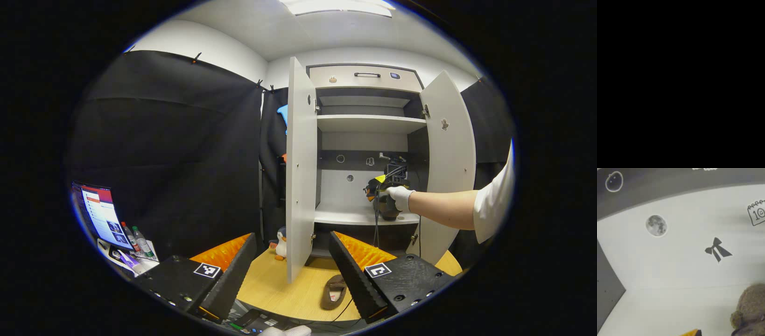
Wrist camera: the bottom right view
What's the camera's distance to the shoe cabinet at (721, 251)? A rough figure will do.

The depth is 10 inches.

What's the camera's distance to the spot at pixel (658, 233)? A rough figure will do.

The depth is 11 inches.

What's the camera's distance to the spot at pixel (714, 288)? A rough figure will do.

The depth is 12 inches.

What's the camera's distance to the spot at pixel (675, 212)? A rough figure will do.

The depth is 10 inches.

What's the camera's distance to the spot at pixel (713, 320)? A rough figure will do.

The depth is 9 inches.

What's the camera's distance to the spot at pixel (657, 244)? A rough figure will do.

The depth is 11 inches.

